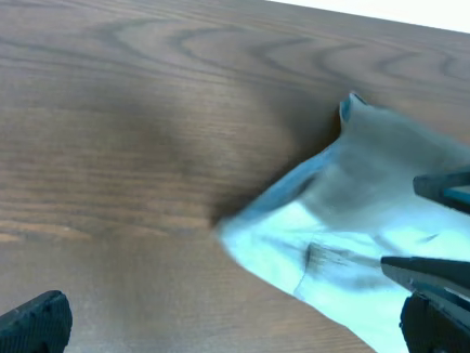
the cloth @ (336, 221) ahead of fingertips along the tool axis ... 24.3 centimetres.
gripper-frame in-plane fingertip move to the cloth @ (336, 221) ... 10.2 centimetres right, 12.4 centimetres down.
